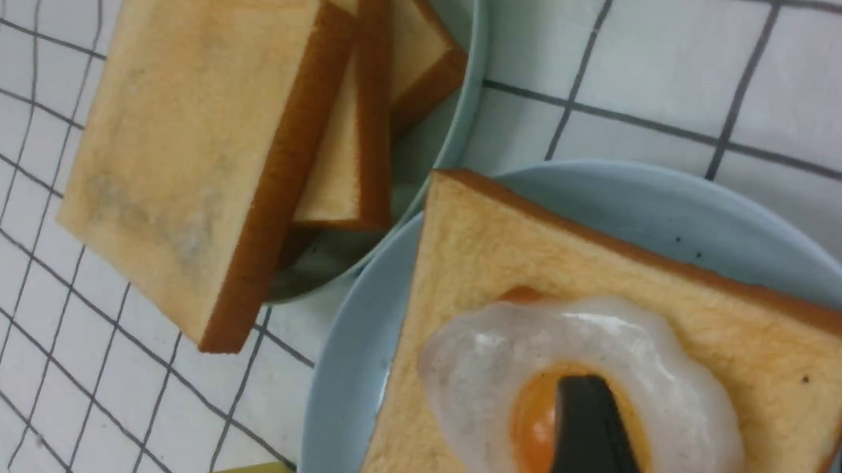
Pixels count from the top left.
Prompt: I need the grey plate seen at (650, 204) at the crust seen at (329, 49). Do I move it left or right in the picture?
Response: Left.

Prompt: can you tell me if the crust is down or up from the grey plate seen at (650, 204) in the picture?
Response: Up.

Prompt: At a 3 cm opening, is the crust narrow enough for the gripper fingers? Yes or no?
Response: Yes.

